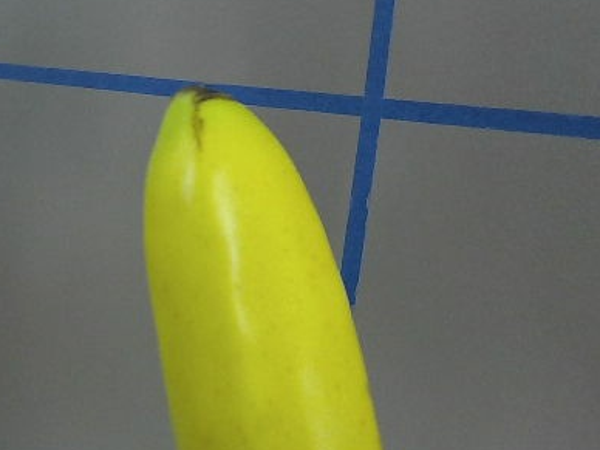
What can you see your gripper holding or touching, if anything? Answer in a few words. Can't tell; no gripper in view
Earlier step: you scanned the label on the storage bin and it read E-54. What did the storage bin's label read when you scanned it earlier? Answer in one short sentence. The storage bin's label read E-54.
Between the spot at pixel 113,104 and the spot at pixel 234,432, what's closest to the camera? spot at pixel 234,432
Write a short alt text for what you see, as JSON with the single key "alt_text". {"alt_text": "Close-up of a yellow banana on a grey surface marked with crossing blue lines"}
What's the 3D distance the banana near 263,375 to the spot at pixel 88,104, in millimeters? 324
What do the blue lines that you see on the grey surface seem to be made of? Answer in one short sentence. They seem to be made of strips of tape.
